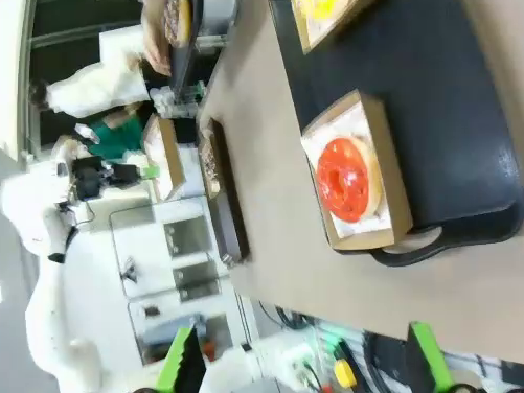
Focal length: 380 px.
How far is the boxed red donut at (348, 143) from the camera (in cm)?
38.0
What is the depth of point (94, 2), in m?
3.788
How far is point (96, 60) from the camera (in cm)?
391.9
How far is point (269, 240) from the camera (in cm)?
76.9
